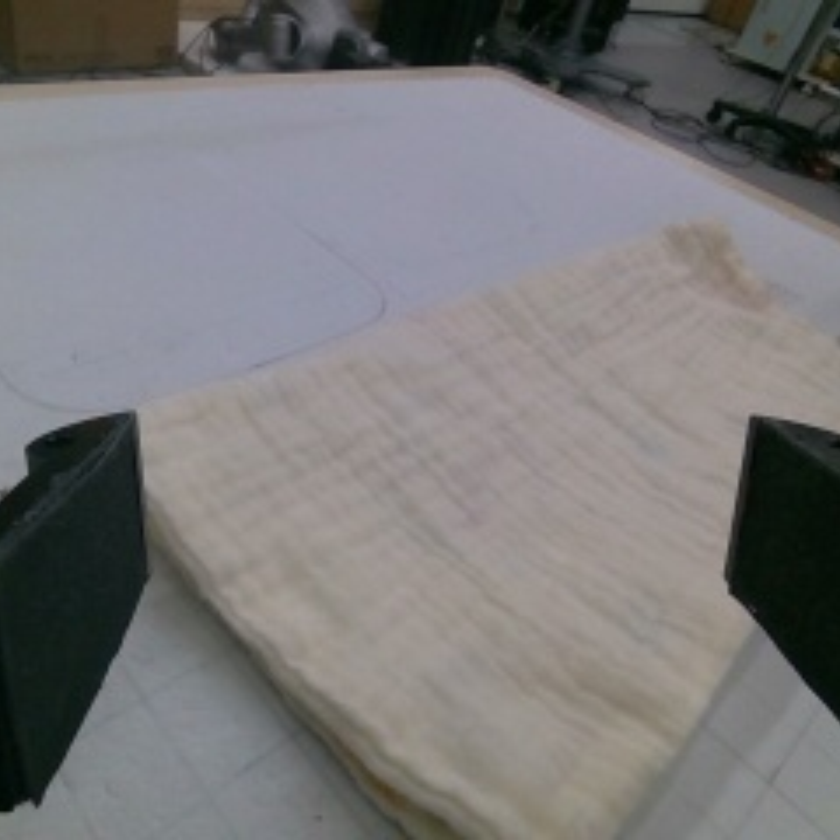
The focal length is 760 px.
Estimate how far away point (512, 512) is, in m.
0.213
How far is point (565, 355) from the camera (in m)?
0.269
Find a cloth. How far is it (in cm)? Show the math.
Position in the image: (442, 498)
Edge pixels: (334, 344), (729, 662)
Size in pixels = √((729 − 334)² + (662 − 344)²) = 507 px
True size ≈ 13.6 cm
Depth = focal length × true size ÷ size in pixels = 760 × 13.6 ÷ 507 = 20.4 cm
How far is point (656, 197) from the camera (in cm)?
45.8
